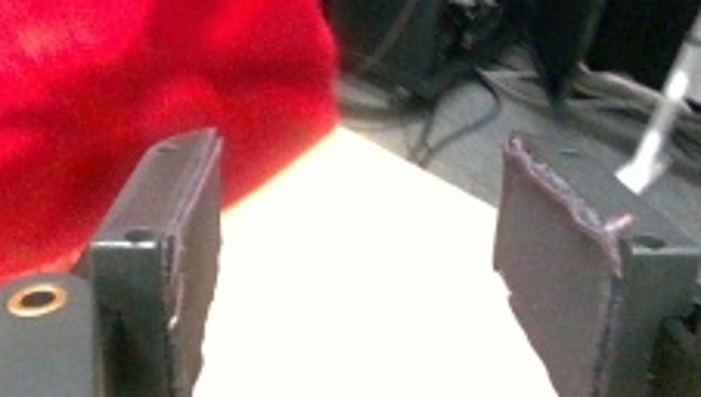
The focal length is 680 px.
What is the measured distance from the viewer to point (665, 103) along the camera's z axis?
1645 mm

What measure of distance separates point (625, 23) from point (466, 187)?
0.89 metres

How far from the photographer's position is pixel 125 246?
67mm

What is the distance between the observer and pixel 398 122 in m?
1.87

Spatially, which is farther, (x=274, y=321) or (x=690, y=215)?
(x=690, y=215)

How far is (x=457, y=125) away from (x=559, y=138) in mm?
285

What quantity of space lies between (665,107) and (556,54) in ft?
1.20

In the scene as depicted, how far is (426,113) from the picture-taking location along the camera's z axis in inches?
76.17

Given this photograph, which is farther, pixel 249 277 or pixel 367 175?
pixel 367 175

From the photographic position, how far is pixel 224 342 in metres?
0.45

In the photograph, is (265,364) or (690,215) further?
(690,215)

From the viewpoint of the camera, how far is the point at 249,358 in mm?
440

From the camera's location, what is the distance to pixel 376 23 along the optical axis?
1737 millimetres

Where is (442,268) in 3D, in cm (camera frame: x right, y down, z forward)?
(6.9, 5.3, 53.5)

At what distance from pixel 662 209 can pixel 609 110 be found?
47.7 centimetres

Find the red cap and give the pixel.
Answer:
[10, 35]

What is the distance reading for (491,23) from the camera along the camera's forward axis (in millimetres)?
2079

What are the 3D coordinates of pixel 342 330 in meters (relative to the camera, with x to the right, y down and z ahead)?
(-0.006, 0.090, 0.471)
